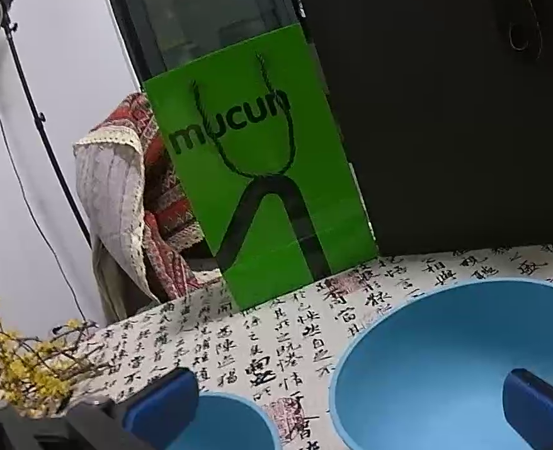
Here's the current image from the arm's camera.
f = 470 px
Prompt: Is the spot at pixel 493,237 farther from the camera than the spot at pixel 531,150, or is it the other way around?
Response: the spot at pixel 493,237

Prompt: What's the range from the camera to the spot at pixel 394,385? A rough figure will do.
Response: 27 centimeters

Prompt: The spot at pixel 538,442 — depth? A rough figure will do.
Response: 9 centimeters

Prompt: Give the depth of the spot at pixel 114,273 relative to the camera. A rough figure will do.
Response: 122 centimeters

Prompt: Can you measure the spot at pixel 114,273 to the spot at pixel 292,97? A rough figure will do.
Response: 92 centimeters

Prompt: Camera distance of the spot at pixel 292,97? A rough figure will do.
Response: 47 centimeters

